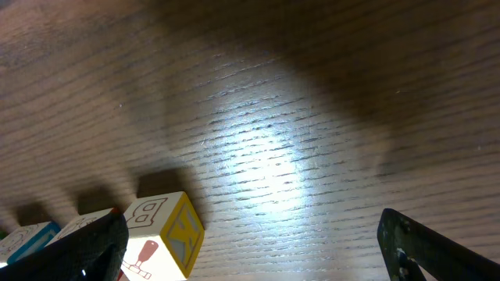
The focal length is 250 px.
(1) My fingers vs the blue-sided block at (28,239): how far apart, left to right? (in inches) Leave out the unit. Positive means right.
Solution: -4.9
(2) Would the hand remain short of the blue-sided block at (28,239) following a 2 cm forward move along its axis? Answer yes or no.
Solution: yes
